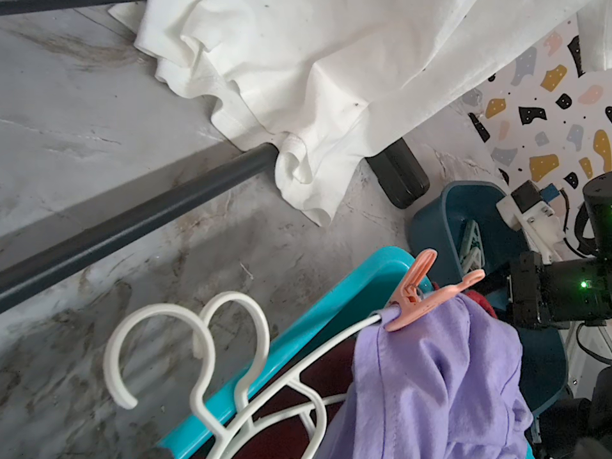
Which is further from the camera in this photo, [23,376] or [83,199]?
[83,199]

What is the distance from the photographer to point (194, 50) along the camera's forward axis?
36.8cm

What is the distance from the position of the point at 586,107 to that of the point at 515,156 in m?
0.13

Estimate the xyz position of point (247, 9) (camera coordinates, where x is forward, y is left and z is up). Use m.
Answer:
(0.383, 0.048, 0.179)

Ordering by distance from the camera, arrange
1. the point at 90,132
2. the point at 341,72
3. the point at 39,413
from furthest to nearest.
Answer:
the point at 341,72 → the point at 90,132 → the point at 39,413

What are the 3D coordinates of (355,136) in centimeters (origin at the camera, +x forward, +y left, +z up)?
(43.0, -5.2, 8.7)

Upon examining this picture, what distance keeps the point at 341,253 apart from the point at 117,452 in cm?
22.7

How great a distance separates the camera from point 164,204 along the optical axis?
31.4 centimetres

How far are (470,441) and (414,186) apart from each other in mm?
263

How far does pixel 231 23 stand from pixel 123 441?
11.97 inches

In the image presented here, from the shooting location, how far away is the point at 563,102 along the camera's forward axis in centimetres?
61.9

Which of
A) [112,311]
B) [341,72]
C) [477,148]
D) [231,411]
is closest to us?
[231,411]

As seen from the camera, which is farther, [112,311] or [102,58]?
[102,58]

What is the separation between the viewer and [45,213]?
30.0 centimetres

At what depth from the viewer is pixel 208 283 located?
1.117 feet

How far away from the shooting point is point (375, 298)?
320 mm

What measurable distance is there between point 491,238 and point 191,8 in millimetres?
420

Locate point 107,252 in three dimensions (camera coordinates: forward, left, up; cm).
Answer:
(28.7, 11.8, -1.3)

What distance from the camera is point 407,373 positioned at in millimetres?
254

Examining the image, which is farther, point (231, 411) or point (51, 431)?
point (51, 431)

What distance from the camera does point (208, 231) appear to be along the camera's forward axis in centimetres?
35.5

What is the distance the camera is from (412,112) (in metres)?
0.39

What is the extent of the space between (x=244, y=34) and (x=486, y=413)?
34.4cm
